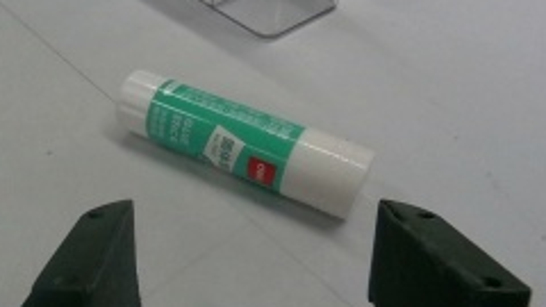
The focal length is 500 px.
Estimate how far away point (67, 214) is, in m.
0.179
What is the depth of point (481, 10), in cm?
27.2
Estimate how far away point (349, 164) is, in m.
0.164
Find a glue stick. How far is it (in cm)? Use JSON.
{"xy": [244, 158], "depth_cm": 17.4}
